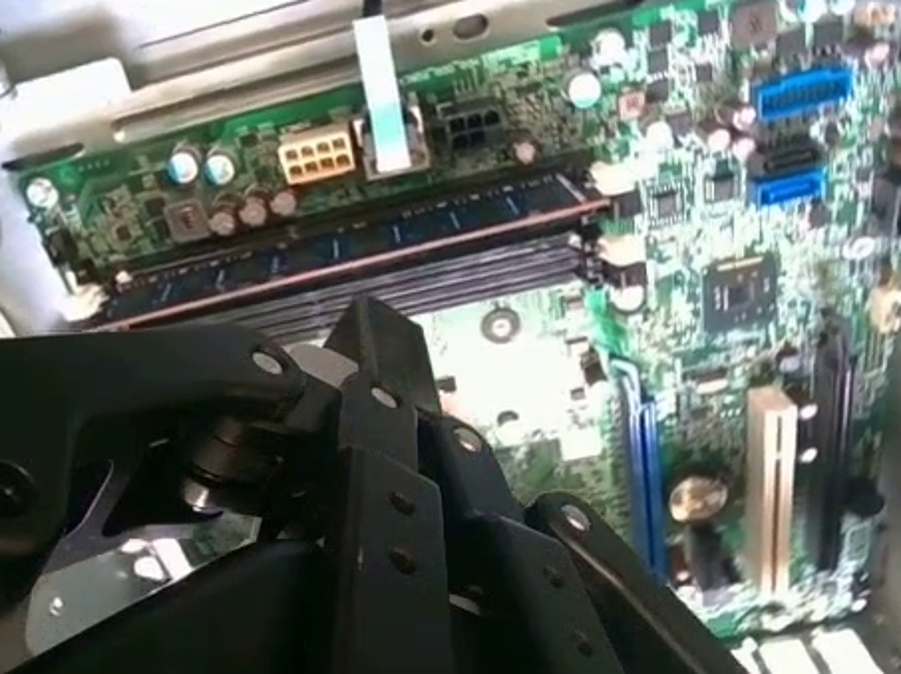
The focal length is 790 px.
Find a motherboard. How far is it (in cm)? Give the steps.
Position in the image: (645, 215)
Opposite edges: (23, 196), (896, 334)
Size in the image = √((896 - 23)² + (334 - 196)²) = 884 px
Physical size ≈ 26.2 cm
Distance = focal length × physical size / size in the image = 790 × 26.2 / 884 = 23.4 cm
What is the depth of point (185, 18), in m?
0.209
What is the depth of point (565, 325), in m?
0.240
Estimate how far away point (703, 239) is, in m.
0.225
